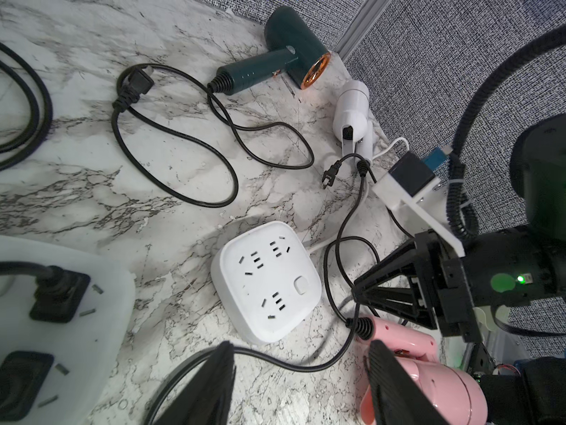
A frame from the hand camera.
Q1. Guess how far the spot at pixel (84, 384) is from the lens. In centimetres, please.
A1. 13.7 centimetres

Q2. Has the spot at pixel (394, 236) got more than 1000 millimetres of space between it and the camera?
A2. no

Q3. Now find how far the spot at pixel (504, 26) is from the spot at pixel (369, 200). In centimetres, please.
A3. 43.0 centimetres

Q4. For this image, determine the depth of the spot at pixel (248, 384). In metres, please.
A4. 0.204 metres

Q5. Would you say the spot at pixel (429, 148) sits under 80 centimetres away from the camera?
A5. yes

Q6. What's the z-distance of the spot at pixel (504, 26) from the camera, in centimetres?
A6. 45.0 centimetres

